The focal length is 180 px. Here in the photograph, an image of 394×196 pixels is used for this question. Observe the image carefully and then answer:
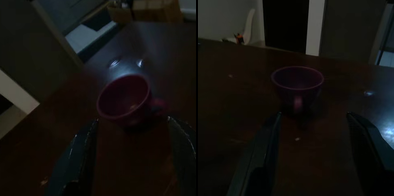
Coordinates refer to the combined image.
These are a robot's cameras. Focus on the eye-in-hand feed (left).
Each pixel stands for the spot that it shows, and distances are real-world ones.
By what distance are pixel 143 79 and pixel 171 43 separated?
187mm

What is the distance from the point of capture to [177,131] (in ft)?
0.30

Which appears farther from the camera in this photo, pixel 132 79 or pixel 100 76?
pixel 100 76

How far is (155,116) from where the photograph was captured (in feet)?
0.96

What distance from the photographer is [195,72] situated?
31.7 centimetres

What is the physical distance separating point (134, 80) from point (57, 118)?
225 mm

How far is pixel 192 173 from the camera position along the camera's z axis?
0.233 feet

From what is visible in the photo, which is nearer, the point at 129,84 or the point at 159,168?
the point at 159,168

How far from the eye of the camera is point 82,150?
7.8 cm

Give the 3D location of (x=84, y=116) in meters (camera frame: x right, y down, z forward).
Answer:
(-0.027, 0.040, 0.395)

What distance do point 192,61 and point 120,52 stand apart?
210mm

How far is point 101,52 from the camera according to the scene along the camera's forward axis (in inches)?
21.89

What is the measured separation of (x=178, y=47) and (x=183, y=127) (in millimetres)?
348

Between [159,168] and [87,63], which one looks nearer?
[159,168]

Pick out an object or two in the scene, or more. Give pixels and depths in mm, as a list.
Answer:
- cup (125, 100): 329 mm

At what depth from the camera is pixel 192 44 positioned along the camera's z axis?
36.9 centimetres

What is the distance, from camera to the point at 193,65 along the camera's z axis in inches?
12.98

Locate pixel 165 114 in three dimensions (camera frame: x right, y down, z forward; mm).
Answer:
(111, 28, 291)
